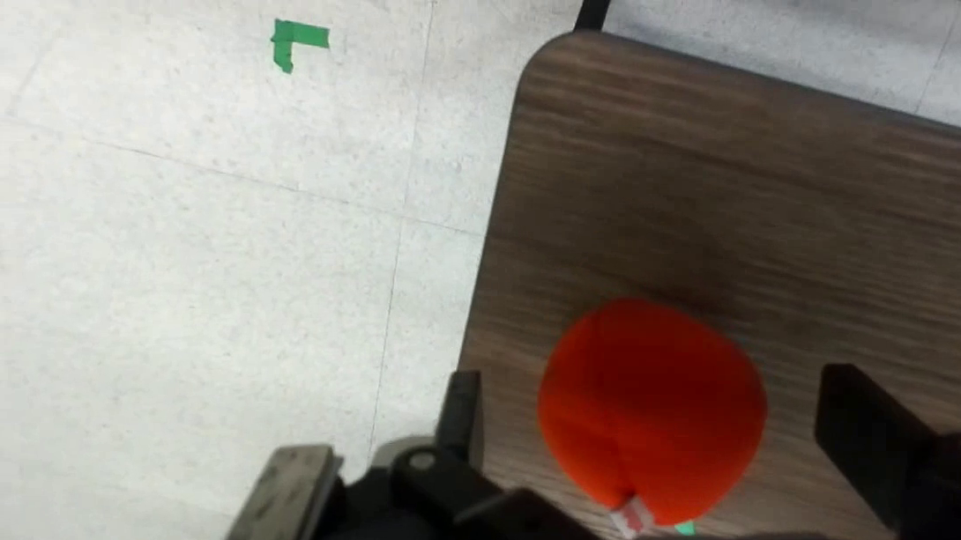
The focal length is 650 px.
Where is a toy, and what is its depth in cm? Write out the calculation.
Location: (651, 409)
Edges: (569, 328), (730, 489)
Apparent size = √((730 - 569)² + (489 - 328)²) = 228 px
Physical size ≈ 5.1 cm
Depth = focal length · physical size / apparent size = 650 · 5.1 / 228 = 14.5 cm
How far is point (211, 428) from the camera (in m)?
1.007
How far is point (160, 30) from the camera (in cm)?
76.7
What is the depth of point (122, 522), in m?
1.112
